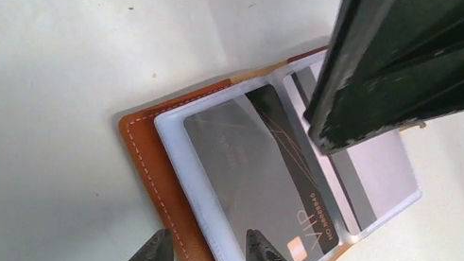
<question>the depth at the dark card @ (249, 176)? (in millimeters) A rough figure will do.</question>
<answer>179 mm</answer>
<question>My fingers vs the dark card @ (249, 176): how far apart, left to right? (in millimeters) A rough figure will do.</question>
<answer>18 mm right</answer>
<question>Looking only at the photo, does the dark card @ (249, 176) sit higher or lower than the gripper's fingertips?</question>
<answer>higher</answer>
